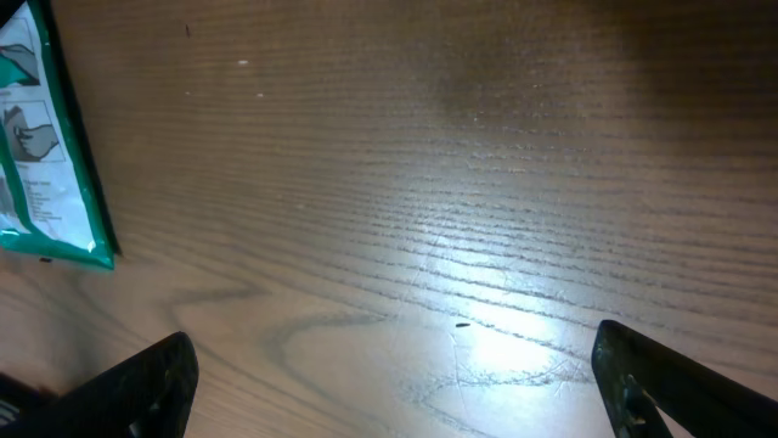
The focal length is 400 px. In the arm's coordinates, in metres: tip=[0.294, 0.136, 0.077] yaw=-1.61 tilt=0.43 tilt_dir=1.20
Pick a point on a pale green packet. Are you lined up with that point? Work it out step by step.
Pale green packet: at (52, 226)
Where the gripper would land: (468, 242)
Error right in the picture ≈ -0.296 m
Error up in the picture ≈ -0.029 m (measured parallel to the ground, though from here the point appears above the landing spot)
Picture right, in the arm's axes = (cos(yaw), sin(yaw)) = (cos(-1.61), sin(-1.61)) = (-0.039, -0.999)
Picture up, in the arm's axes = (-sin(yaw), cos(yaw)) = (0.999, -0.039)
Move = error right · picture right + error up · picture up = -0.296 · (-0.039, -0.999) + (-0.029) · (0.999, -0.039) = (-0.017, 0.297) m
Goal = tip + move = (0.294, 0.136) + (-0.017, 0.297) = (0.277, 0.433) m
Distance to move = √((-0.017)² + 0.297²) = 0.297 m
Lined up (within 0.02 m)? 0.297 ≥ 0.02, so no
